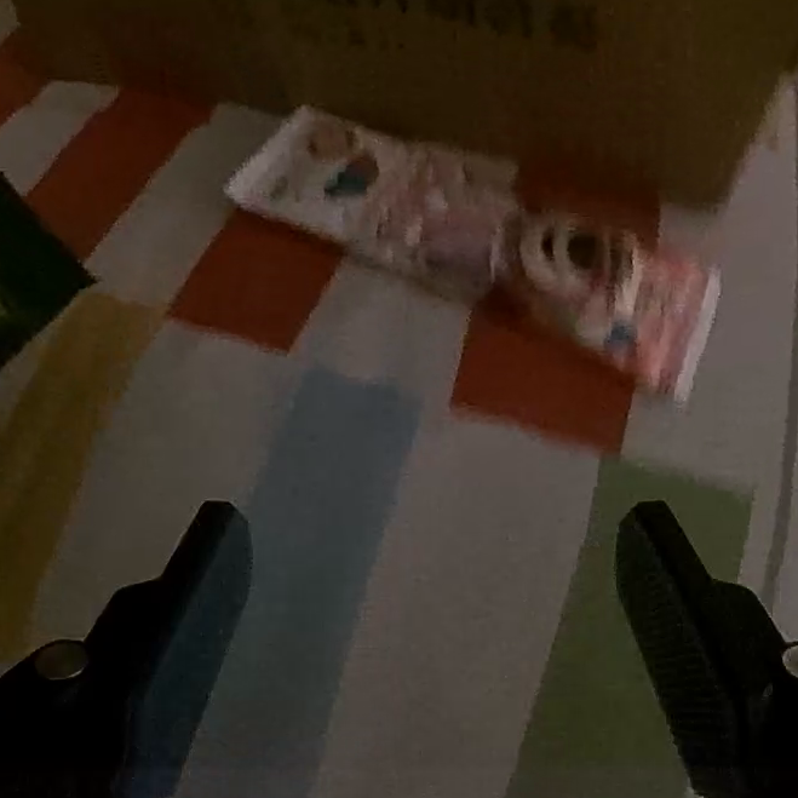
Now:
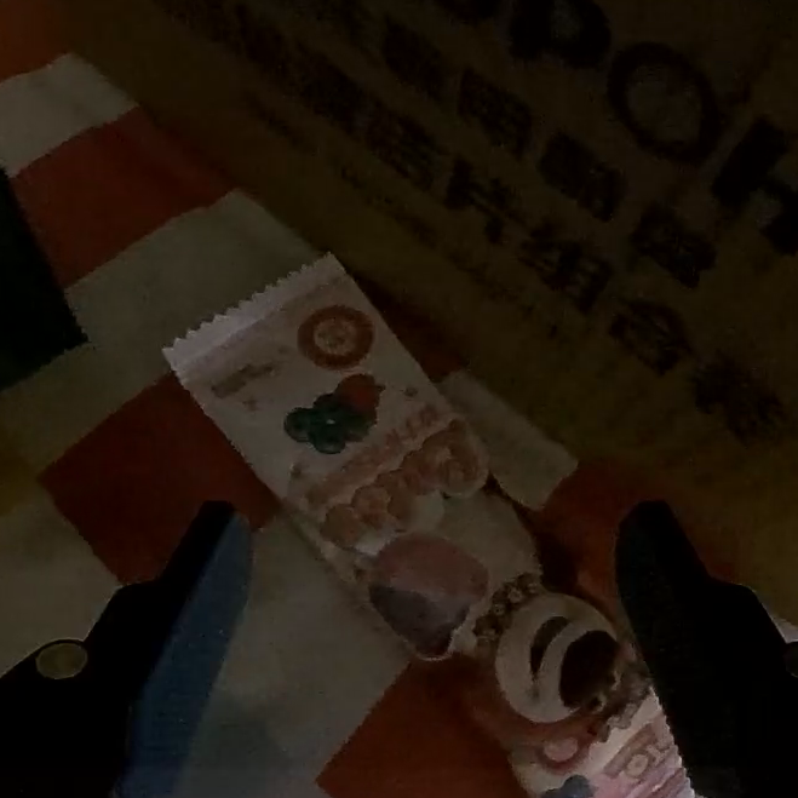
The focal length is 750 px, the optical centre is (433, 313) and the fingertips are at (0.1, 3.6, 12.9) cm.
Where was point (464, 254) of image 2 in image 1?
[387, 40]
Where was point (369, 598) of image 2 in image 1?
[427, 267]
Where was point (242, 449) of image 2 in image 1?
[303, 224]
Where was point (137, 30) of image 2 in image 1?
[118, 19]
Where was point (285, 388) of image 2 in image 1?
[314, 177]
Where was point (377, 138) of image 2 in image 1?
out of view
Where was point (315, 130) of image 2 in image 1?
[274, 8]
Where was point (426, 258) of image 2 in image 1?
[366, 58]
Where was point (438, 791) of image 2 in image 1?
[539, 391]
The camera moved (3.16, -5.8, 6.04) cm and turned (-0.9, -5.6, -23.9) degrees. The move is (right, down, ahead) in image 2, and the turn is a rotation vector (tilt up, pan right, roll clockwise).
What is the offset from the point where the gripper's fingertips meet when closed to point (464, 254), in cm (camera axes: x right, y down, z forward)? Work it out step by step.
Match in image 1: (387, 40)
Lens distortion: too large to triangulate
Estimated depth ≈ 11.6 cm
Right of the camera = (x - centre x) × depth / focal length = (464 - 433) × 11.6 / 750 = 0.5 cm
Down from the camera = (y - centre y) × depth / focal length = (254 - 313) × 11.6 / 750 = -0.9 cm
Offset = (right, down, depth) - fingertips = (0.5, -0.9, 11.6) - (0.1, 3.6, 12.9) = (0.4, -4.5, -1.3) cm
Between the fingers? no
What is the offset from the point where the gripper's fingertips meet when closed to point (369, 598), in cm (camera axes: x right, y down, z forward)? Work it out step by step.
Match in image 1: (427, 267)
Lens distortion: small
Without the rotation = (427, 267) rotated by (0.9, 5.6, 23.9) degrees = (520, 272)
Shift in y = 272 - 598 = -326 px
Pixels from centre = 272 - 313 = -41 px
Depth = (focal length × move down - pixels from centre × move ahead) / shift = (750 × (-5.8) - (-41) × 6.04) / (-326) = (-4350 - (-247.64)) / (-326) = -4102.36 / (-326) = 12.6 cm
Right of the camera ≈ -1.1 cm
Down from the camera ≈ 5.1 cm
Offset = (right, down, depth) - fingertips = (-1.1, 5.1, 12.6) - (0.1, 3.6, 12.9) = (-1.2, 1.5, -0.3) cm
Between the fingers? maybe
